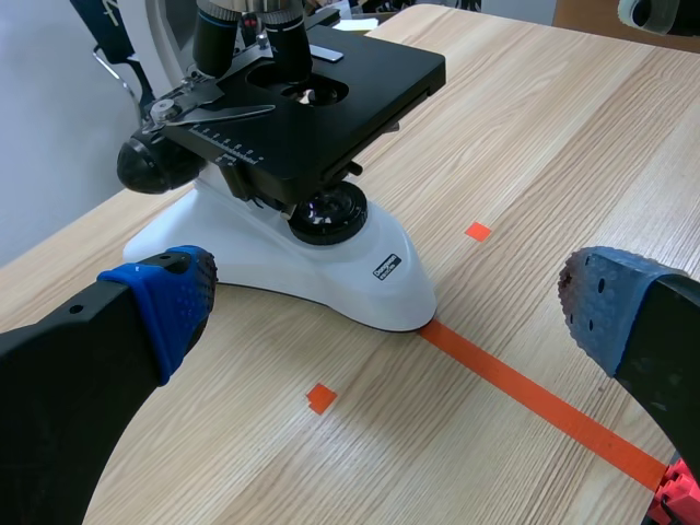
more remote of the surface at (654,253) and the surface at (527,92) - the surface at (527,92)
measured depth of the surface at (56,143) - 120.3 cm
the surface at (596,369) distance from viewpoint - 31.7 cm
